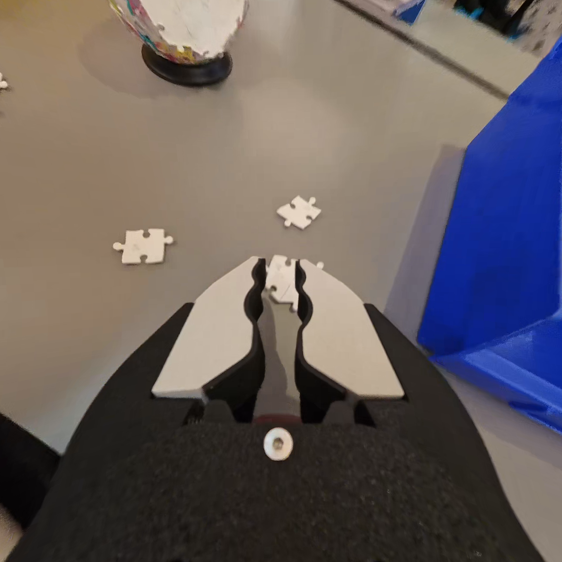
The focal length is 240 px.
| farther item, the point at (105, 242) vs the point at (432, 18) | the point at (432, 18) |
| true distance the point at (67, 327) to the point at (144, 124) | 18.5cm |
| depth at the point at (144, 124) | 21.5cm |
| more distant of the point at (525, 8) / the point at (67, 327) | the point at (525, 8) |
| the point at (368, 243) depth estimate | 21.5cm |
| sensor-to-point at (279, 87) distance | 26.4cm |
